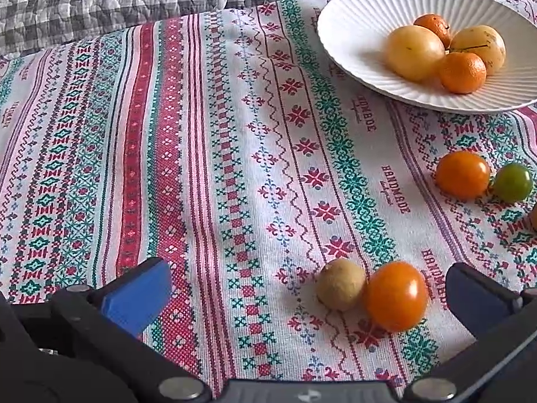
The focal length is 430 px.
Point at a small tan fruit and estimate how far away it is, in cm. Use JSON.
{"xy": [338, 286], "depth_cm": 20.8}
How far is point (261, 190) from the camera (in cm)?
26.4
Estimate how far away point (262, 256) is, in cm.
23.1
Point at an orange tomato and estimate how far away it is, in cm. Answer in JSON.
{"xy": [396, 297], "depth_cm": 19.9}
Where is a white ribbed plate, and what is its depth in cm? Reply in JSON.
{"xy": [354, 24], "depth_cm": 37.1}
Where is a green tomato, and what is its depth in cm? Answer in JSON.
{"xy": [511, 185], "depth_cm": 25.7}
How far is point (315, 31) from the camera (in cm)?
39.8
